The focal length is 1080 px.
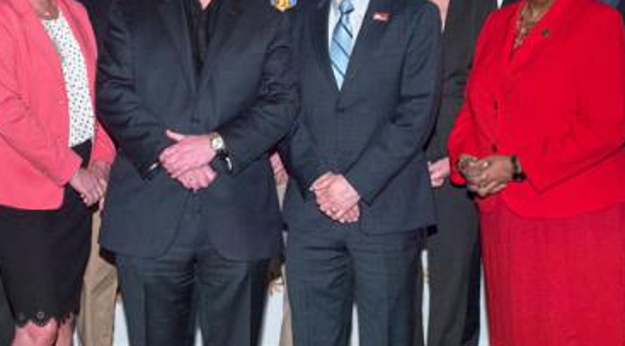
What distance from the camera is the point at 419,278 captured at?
151 inches

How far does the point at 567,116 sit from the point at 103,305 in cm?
203

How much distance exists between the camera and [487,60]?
3433 millimetres

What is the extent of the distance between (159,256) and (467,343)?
5.91 feet

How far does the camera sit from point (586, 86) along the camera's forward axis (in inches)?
127

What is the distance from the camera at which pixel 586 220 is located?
3.27 m

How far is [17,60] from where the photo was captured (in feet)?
9.99

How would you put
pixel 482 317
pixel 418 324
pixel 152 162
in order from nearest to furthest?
pixel 152 162 < pixel 418 324 < pixel 482 317

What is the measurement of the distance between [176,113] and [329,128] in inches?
17.9

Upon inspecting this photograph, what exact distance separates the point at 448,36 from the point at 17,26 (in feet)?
4.90

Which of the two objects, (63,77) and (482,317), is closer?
(63,77)

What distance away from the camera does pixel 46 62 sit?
3.09m

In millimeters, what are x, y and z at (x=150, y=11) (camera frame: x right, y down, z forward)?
(-459, -459, 3036)

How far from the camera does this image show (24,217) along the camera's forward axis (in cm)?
308

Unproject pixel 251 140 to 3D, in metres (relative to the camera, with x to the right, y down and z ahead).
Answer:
(-0.17, -0.09, 2.98)

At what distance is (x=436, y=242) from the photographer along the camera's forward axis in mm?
3879

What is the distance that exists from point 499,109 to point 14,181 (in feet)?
4.83

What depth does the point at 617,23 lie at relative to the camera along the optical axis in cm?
328

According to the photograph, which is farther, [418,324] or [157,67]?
[418,324]

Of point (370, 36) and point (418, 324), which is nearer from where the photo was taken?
point (370, 36)

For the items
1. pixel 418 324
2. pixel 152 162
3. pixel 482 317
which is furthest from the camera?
pixel 482 317

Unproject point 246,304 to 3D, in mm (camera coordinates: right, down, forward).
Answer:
(-192, 378, 3097)

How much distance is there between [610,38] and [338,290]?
1093 mm
